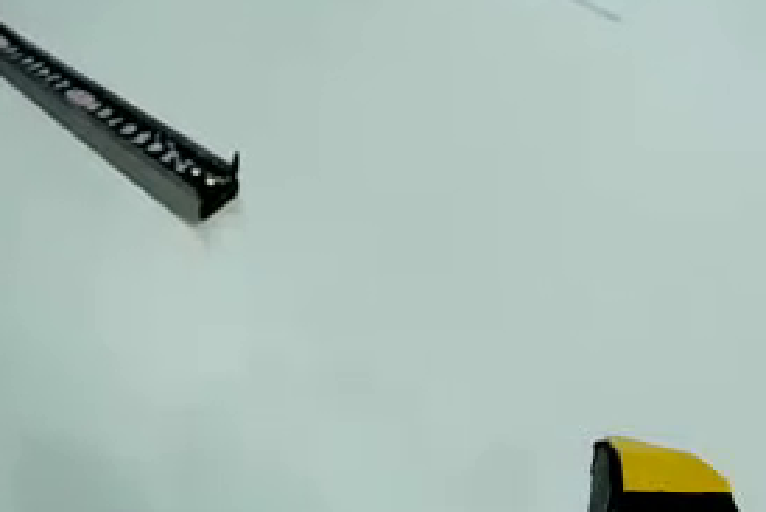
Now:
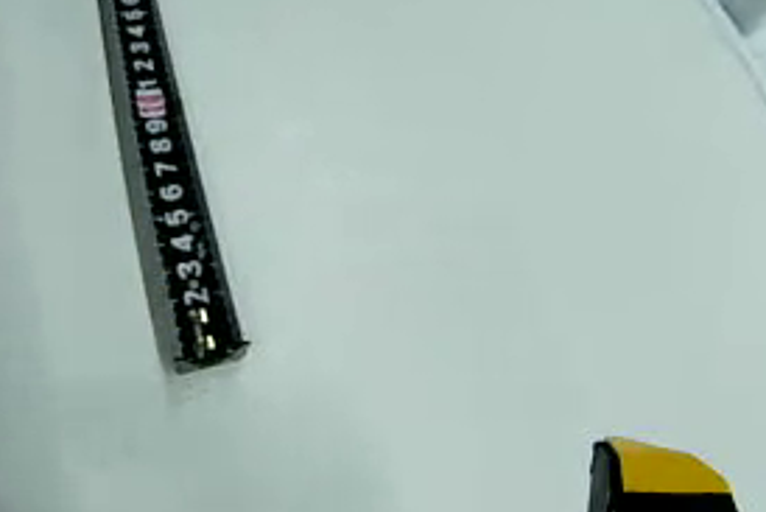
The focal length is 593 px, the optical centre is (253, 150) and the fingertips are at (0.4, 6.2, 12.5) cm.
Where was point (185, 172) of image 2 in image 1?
[132, 115]
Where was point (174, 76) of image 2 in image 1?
[88, 78]
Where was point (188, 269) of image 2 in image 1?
[169, 156]
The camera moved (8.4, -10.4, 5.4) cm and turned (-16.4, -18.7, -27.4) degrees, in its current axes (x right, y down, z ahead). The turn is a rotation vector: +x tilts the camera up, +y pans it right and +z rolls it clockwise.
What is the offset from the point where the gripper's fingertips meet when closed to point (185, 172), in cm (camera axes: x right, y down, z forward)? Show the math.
Match in image 1: (132, 115)
Lens distortion: small
With the camera's turn undone = (132, 115) rotated by (16.4, 18.7, 27.4) degrees = (394, -66)
Disparity in y = -66 - 172 = -238 px
Pixels from centre = -66 - 150 = -216 px
Depth = (focal length · move down - pixels from centre · move ahead) / disparity = (593 · (-10.4) - (-216) · 5.4) / (-238) = (-6167.2 - (-1166.4)) / (-238) = -5000.8 / (-238) = 21.0 cm
Right of the camera = (x - centre x) · depth / focal length = (185 - 253) · 21.0 / 593 = -2.4 cm
Down from the camera = (y - centre y) · depth / focal length = (172 - 150) · 21.0 / 593 = 0.8 cm
From the fingertips = (right, down, depth) - fingertips = (-2.4, 0.8, 21.0) - (0.4, 6.2, 12.5) = (-2.8, -5.4, 8.5) cm
Would the fingertips close on that exact spot? no
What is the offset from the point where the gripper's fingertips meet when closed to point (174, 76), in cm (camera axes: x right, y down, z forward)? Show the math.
Match in image 1: (88, 78)
Lens distortion: small
With the camera's turn undone = (88, 78) rotated by (16.4, 18.7, 27.4) degrees = (371, -124)
Disparity in y = -124 - 76 = -200 px
Pixels from centre = -124 - 150 = -274 px
Depth = (focal length · move down - pixels from centre · move ahead) / disparity = (593 · (-10.4) - (-274) · 5.4) / (-200) = (-6167.2 - (-1479.6)) / (-200) = -4687.6 / (-200) = 23.4 cm
Right of the camera = (x - centre x) · depth / focal length = (174 - 253) · 23.4 / 593 = -3.1 cm
Down from the camera = (y - centre y) · depth / focal length = (76 - 150) · 23.4 / 593 = -2.9 cm
From the fingertips = (right, down, depth) - fingertips = (-3.1, -2.9, 23.4) - (0.4, 6.2, 12.5) = (-3.5, -9.1, 10.9) cm
Would the fingertips close on that exact spot? no
